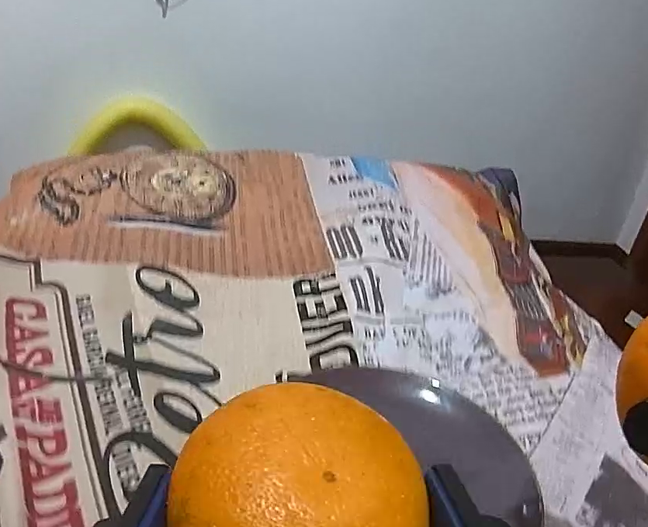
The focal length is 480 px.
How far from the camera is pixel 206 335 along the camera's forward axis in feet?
1.217

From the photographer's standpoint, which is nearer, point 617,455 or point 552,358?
point 617,455

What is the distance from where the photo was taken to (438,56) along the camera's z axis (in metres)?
1.319

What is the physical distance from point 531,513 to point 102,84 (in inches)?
49.31

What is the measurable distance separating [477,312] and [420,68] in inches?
43.65

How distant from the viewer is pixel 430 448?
0.967ft

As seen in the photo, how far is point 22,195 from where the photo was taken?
434 mm

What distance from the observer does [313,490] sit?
89 millimetres

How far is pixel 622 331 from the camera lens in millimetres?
1559

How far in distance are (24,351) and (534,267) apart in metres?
0.564

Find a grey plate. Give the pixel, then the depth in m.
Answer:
(464, 424), 0.308 m

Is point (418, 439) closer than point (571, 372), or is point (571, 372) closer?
point (418, 439)

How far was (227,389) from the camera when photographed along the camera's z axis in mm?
328

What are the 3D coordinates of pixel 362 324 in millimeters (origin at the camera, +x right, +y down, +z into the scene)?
(32, 51, 397)

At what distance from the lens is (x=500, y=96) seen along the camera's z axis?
1449 mm

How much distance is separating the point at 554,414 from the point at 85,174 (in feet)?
1.669

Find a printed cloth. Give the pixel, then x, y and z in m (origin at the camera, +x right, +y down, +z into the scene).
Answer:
(163,317), at (-0.132, 0.042, 0.376)

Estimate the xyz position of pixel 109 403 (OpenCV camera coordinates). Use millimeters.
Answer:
(-147, 91, 292)

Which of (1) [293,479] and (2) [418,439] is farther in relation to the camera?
(2) [418,439]
